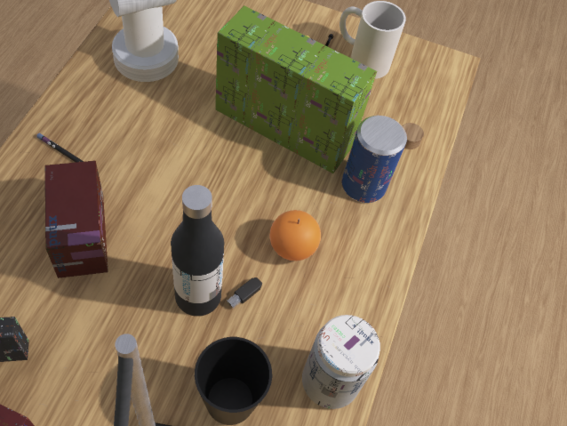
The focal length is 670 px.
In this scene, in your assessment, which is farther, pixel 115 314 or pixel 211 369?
pixel 115 314

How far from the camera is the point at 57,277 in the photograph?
0.857 m

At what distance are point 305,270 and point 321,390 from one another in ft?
0.615

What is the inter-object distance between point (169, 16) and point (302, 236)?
50.0cm

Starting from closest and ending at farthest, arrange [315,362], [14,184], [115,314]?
[315,362] → [115,314] → [14,184]

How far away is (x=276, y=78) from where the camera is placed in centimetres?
90.6

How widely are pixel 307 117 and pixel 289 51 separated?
3.70 inches

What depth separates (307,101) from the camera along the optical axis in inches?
35.70

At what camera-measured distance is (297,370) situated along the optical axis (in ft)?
2.724

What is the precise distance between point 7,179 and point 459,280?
130.5 cm

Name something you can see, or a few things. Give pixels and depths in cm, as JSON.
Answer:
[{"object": "jar", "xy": [340, 361], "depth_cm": 70.6}, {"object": "mug", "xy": [372, 39], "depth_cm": 103.5}, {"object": "can", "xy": [373, 158], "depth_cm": 88.1}, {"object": "cup", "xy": [232, 378], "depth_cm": 81.2}]

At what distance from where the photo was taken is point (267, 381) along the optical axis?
0.730 m

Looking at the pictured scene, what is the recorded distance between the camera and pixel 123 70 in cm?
104.0

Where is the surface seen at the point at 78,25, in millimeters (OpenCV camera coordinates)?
(-687, -629, 2241)

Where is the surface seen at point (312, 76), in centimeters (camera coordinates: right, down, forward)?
(3.7, -17.7, 87.7)

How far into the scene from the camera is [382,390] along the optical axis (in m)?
1.685

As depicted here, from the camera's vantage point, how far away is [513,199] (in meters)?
2.040
